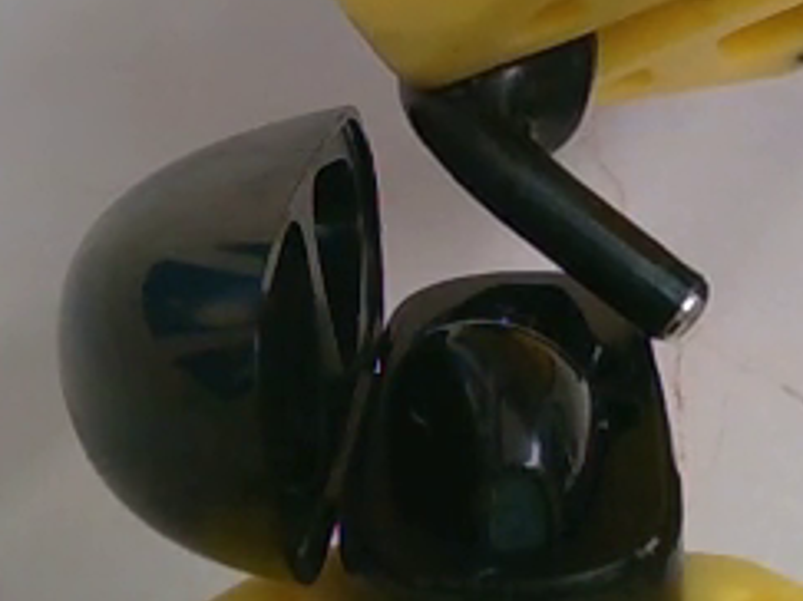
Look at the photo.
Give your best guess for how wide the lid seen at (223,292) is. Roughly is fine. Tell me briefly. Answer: The lid seen at (223,292): about 2 cm.
